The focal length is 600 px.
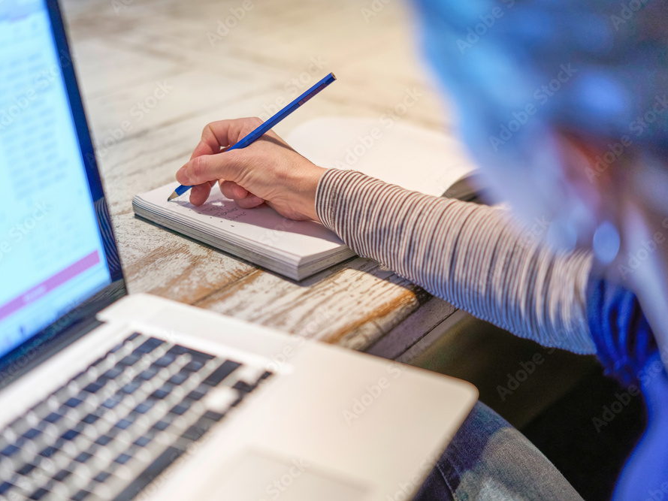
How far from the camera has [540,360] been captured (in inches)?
49.3

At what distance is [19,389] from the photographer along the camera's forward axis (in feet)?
1.59

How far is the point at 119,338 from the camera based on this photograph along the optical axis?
1.74 feet

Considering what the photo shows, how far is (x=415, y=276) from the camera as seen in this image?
0.62 metres

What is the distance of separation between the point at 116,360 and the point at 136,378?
33 mm

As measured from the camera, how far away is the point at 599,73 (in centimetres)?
40

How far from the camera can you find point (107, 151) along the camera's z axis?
37.2 inches

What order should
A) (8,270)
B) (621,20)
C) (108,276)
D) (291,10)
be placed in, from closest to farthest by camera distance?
(621,20), (8,270), (108,276), (291,10)

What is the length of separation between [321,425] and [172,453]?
115 mm

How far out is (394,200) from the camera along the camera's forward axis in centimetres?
64

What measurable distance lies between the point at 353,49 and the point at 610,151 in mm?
1050

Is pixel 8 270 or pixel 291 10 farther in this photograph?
pixel 291 10

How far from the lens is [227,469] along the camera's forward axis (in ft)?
1.44

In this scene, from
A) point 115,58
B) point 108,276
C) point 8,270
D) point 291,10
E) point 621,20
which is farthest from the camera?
point 291,10

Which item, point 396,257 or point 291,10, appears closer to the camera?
point 396,257

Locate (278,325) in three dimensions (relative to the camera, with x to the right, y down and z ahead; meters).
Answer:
(-0.05, 0.07, 0.56)

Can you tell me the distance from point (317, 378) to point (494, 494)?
0.82 ft

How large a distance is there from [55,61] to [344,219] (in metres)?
0.31

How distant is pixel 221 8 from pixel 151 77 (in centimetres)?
65

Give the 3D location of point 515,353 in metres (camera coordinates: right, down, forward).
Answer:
(0.37, 0.21, 1.22)

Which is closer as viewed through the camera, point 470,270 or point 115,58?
point 470,270

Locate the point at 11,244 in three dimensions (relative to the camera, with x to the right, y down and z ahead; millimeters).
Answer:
(-266, -5, 492)

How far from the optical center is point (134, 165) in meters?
0.90
